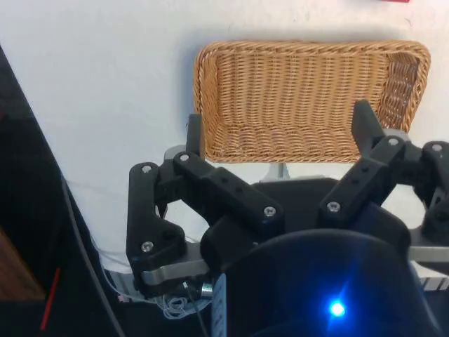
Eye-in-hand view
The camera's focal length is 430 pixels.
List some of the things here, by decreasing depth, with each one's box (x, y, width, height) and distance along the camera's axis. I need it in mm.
1. red object: [40, 268, 20, 63]; 1145 mm
2. brown wooden board: [0, 230, 45, 70]; 1057 mm
3. brown wicker basket: [194, 41, 236, 121]; 622 mm

